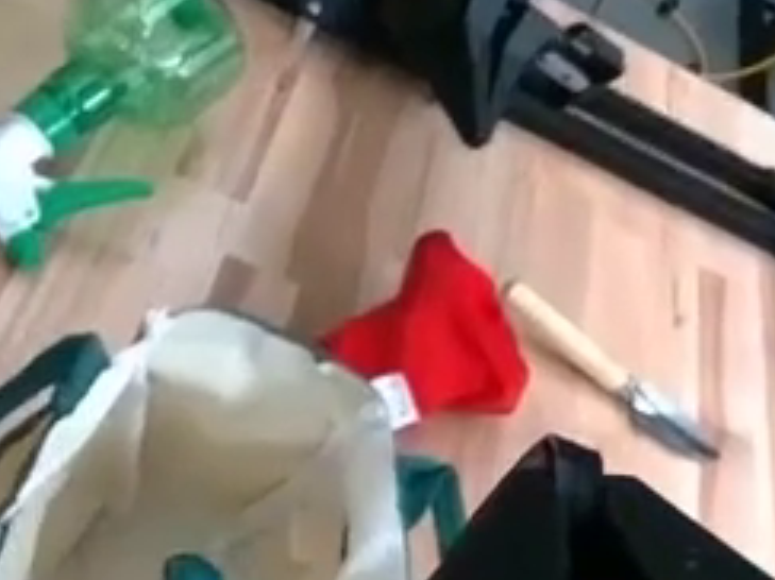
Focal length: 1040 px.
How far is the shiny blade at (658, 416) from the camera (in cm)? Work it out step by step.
Physical span ~ 7.2 cm
Opposite edges: (626, 392), (712, 458)
Span in the image = sqrt((712 - 626)**2 + (458 - 392)**2) = 108 px
Depth = focal length * physical span / span in the image = 1040 * 7.2 / 108 = 69.3 cm
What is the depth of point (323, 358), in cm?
38.4
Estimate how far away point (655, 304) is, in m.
0.727
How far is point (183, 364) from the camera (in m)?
0.375
